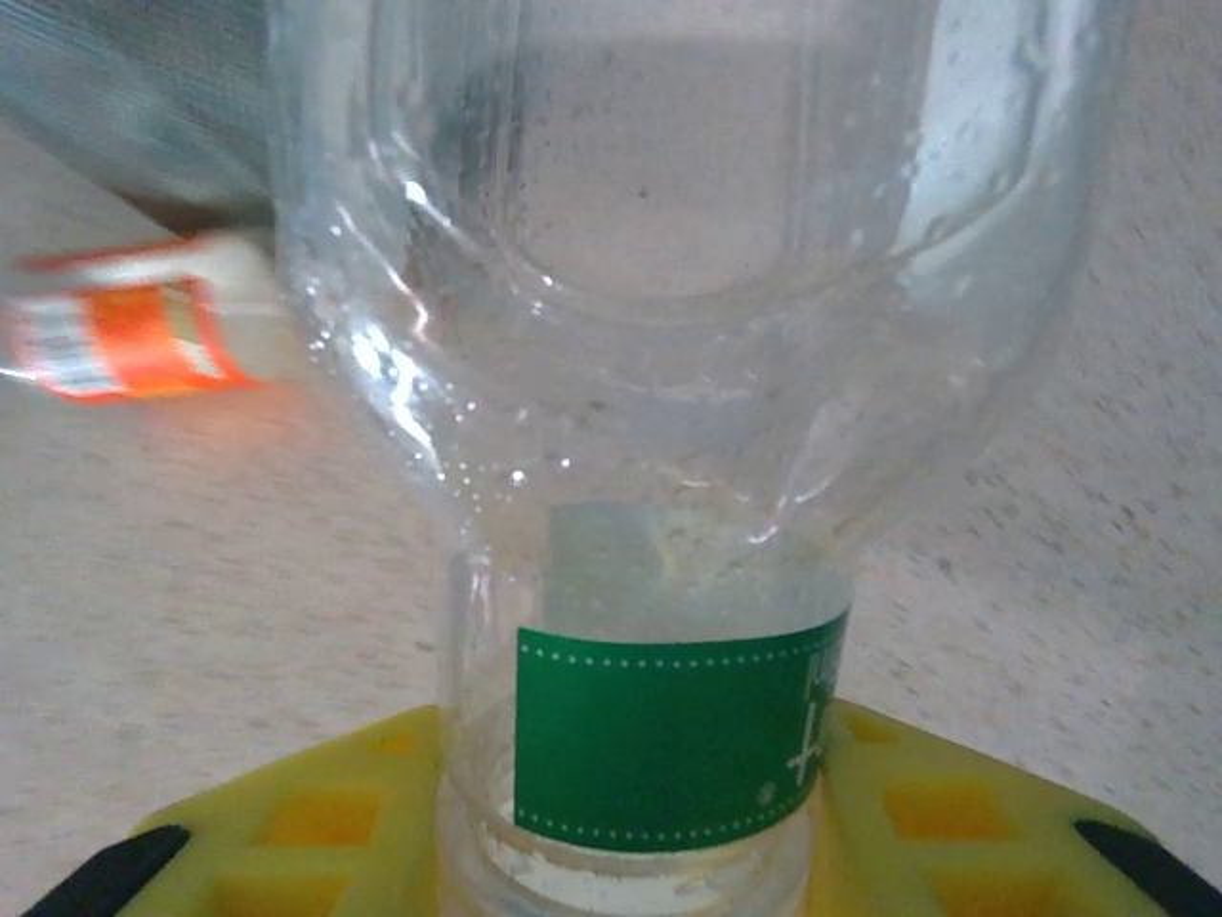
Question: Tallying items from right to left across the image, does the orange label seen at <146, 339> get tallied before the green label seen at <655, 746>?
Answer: no

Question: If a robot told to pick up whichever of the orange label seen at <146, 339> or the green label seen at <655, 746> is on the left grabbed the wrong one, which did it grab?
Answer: the green label

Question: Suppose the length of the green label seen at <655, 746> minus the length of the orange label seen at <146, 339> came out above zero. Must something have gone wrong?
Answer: yes

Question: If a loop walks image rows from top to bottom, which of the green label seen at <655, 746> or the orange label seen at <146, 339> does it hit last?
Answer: the green label

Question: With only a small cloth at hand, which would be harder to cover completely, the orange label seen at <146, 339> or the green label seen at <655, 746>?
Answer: the orange label

